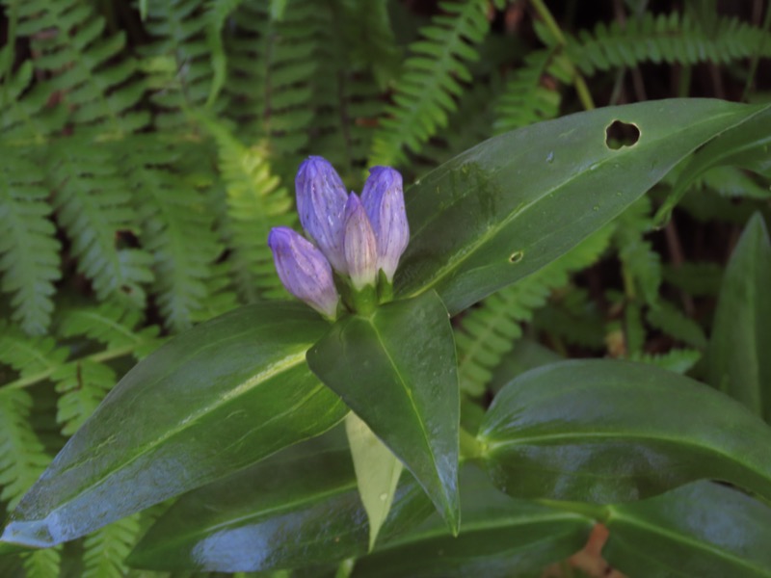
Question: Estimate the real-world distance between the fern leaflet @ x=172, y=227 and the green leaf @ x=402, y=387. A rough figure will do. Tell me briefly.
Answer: Roughly 20 centimeters in a straight line.

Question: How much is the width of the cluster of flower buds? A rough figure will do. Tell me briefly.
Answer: About 4 centimeters.

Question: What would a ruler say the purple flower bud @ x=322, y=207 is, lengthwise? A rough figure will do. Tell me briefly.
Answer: 3 centimeters.

